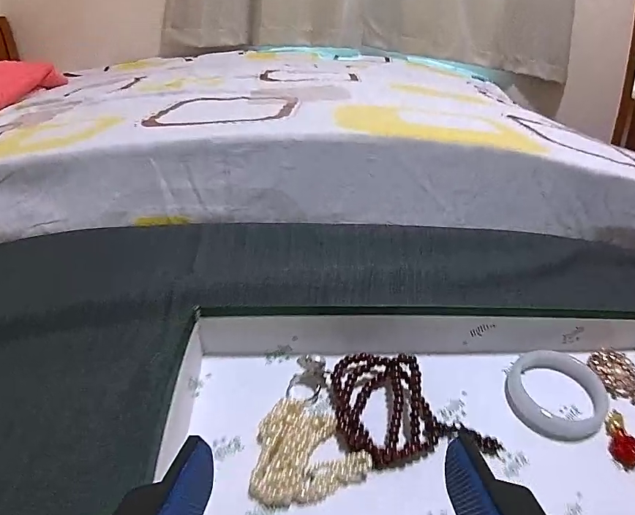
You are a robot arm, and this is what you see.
**Question:** Tell me how far into the scene the spot at (603, 36) sits, measured from the camera.
**Answer:** 63.6 in

**Question:** The spot at (20, 494) or the spot at (620, 57), farther from camera?
**Answer:** The spot at (620, 57)

**Question:** Are the camera and the spot at (307, 308) separated by more than 20 in?
**Answer:** No

**Question:** Is the spot at (2, 237) located more distant from the camera compared to the spot at (107, 393)?
**Answer:** Yes

**Question:** What's the camera's distance to the spot at (235, 185)?
**Answer:** 19.0 in

